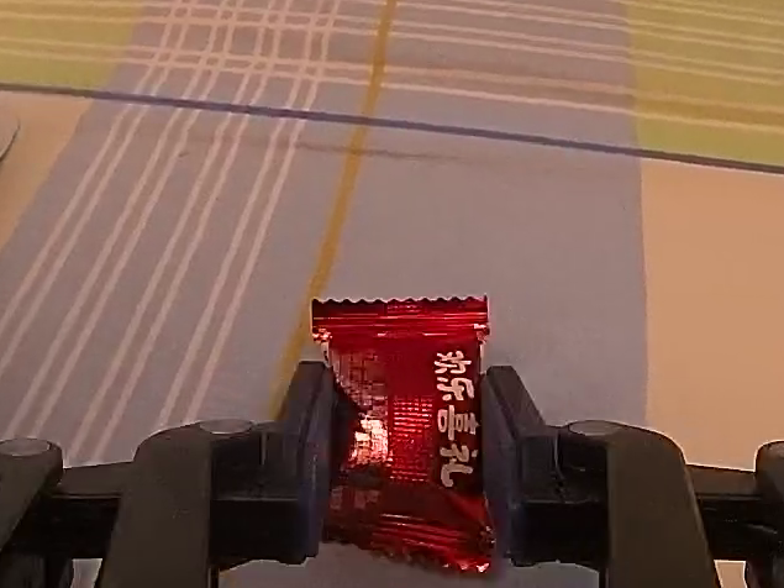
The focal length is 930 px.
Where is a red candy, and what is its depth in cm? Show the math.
Position in the image: (404, 358)
Edge pixels: (399, 301), (406, 559)
Apparent span = sqrt((406 - 399)**2 + (559 - 301)**2) = 258 px
Physical span ~ 4.2 cm
Depth = focal length * physical span / apparent span = 930 * 4.2 / 258 = 15.1 cm
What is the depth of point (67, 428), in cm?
16.9
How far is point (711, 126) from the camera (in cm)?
24.3
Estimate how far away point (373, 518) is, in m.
0.14
